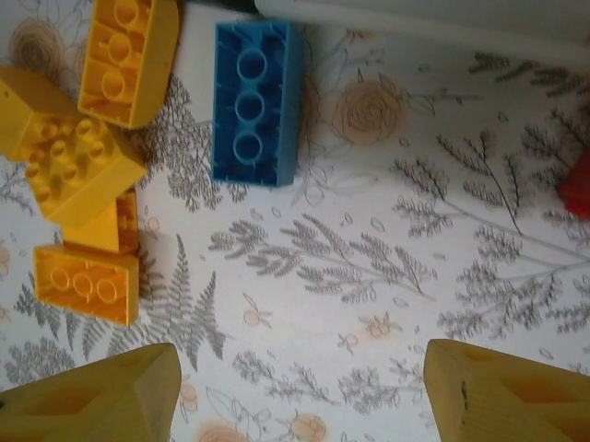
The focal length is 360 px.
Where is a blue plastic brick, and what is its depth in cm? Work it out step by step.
Pixel: (261, 54)
Edge pixels: (213, 101), (299, 104)
Apparent size = sqrt((299 - 213)^2 + (104 - 101)^2) = 86 px
Physical size ≈ 3.6 cm
Depth = focal length * physical size / apparent size = 360 * 3.6 / 86 = 15.1 cm
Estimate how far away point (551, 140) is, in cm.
13.5
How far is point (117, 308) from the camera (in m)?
0.188
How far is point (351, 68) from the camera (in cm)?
15.2
